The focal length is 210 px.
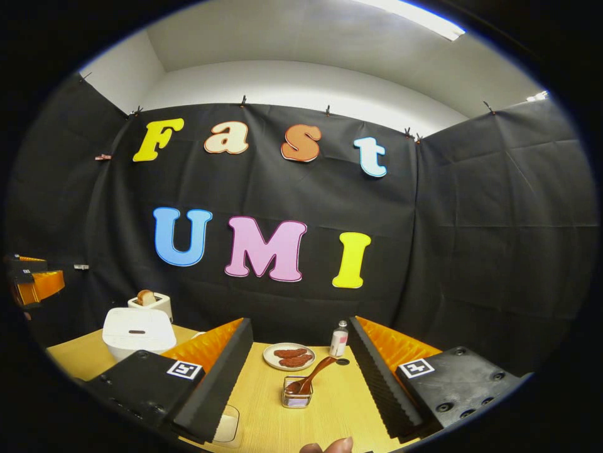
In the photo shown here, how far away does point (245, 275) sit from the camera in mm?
880

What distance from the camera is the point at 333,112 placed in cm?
116.3

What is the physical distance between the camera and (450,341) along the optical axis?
0.583 meters

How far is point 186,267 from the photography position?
0.840 meters

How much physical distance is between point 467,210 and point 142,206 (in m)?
1.625

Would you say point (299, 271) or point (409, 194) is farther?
point (409, 194)

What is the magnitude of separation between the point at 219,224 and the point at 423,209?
3.629 feet

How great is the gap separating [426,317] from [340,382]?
1.992ft

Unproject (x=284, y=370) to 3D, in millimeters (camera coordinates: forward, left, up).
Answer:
(548, 60, -585)

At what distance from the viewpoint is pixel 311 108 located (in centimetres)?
112.8

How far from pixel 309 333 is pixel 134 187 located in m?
1.239

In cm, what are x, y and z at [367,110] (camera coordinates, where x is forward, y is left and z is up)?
(123.2, -50.1, 100.2)

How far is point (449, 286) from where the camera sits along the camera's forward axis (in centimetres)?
73.7

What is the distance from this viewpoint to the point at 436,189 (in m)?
0.961

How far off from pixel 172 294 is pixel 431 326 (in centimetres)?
132.3

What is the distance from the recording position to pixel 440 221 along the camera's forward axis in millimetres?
900

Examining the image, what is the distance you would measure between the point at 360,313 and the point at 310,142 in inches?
41.64

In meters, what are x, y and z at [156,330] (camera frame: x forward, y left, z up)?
(0.439, 0.473, -0.380)

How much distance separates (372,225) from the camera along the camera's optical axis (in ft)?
3.258

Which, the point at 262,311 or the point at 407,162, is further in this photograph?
the point at 407,162

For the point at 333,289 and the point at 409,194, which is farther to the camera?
the point at 409,194
